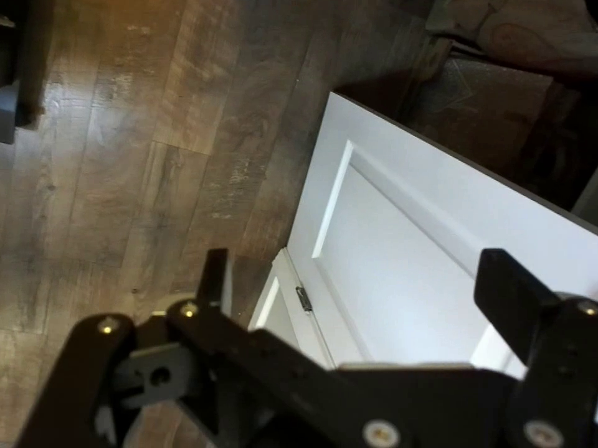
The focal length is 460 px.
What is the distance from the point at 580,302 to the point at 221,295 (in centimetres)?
9.6

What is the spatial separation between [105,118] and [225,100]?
0.970 feet

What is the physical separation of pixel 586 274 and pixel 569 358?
1.249ft

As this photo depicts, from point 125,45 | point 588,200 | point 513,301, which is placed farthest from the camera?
point 125,45

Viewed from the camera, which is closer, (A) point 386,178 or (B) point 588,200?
(A) point 386,178

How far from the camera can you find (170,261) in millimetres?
1280

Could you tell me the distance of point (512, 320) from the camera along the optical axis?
0.142 metres

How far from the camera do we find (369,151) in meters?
0.897

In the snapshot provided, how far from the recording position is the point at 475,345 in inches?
21.04

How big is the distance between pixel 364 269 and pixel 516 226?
361 millimetres

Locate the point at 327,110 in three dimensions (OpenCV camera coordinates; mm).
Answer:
(73, -291, 1174)

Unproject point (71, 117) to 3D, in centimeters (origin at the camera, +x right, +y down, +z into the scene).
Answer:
(-54.9, -25.7, 107.4)

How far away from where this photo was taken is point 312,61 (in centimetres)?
114.3

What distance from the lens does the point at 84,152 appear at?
3.651ft

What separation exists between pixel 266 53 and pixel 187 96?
219mm

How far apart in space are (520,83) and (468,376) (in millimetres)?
980

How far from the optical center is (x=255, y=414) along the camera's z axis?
0.099 m

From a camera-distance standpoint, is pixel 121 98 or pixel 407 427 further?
pixel 121 98

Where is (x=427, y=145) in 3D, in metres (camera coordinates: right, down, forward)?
(0.192, -0.118, 0.705)

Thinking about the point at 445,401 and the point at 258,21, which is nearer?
the point at 445,401

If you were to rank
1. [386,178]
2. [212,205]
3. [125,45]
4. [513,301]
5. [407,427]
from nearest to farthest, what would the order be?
[407,427] < [513,301] < [386,178] < [125,45] < [212,205]

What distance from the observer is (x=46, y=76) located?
1026 millimetres

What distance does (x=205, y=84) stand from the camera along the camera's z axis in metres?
1.110
